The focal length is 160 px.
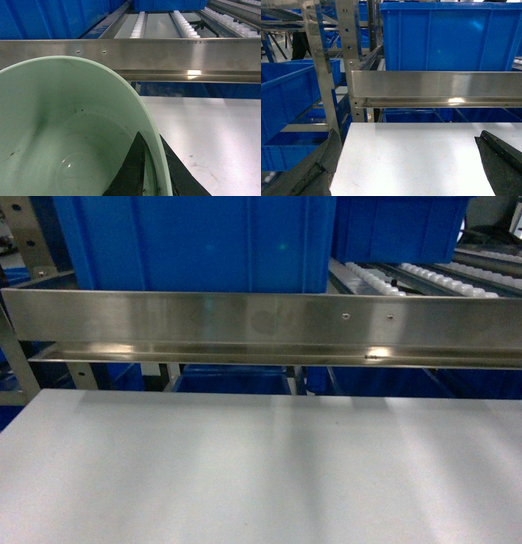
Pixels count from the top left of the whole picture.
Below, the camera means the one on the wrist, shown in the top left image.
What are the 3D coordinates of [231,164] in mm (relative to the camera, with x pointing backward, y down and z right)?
(-325, 128, 194)

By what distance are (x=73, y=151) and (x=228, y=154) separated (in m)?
0.34

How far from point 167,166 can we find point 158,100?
0.40 meters

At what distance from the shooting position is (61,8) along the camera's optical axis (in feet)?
1.07

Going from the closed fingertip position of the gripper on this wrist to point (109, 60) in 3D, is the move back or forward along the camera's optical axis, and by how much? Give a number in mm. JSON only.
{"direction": "forward", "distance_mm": 256}

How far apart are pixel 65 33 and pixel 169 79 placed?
0.25 meters

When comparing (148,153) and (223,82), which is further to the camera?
(223,82)

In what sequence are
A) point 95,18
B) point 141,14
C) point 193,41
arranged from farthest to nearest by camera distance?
point 141,14, point 95,18, point 193,41

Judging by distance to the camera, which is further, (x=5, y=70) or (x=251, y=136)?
(x=251, y=136)

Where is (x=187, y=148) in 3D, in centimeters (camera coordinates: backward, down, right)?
(-35.4, 10.5, 11.6)

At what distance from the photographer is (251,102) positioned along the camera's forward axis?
439mm

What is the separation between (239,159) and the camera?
331 mm

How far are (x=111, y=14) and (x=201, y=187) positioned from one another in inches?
24.69

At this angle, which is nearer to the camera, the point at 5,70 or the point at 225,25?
the point at 5,70

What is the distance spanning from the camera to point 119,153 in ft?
0.35

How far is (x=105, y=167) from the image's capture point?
111 mm

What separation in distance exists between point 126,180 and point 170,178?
0.02 meters

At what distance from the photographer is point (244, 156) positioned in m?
0.34

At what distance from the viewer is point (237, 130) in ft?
1.25

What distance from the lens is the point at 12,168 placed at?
0.352 feet

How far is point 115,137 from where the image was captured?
11.1cm

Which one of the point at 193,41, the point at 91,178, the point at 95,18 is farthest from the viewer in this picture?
the point at 95,18

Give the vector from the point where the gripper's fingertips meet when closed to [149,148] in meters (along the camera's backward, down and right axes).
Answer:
(0.018, 0.001, -0.001)

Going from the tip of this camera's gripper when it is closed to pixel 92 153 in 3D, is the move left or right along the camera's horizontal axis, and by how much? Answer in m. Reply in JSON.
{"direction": "left", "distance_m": 0.039}

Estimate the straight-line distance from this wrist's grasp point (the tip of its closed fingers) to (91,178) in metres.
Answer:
0.05

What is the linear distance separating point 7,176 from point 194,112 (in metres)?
0.40

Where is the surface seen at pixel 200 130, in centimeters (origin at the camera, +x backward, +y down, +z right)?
(-38.6, 7.1, 15.6)
